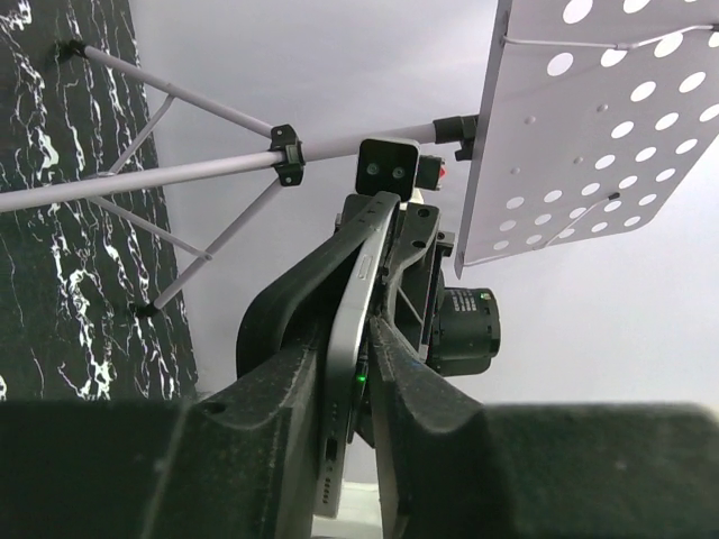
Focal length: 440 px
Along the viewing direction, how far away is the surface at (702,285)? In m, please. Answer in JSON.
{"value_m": 0.697}
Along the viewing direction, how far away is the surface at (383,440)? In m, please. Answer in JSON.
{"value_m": 0.087}
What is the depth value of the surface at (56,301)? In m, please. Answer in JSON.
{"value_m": 0.449}
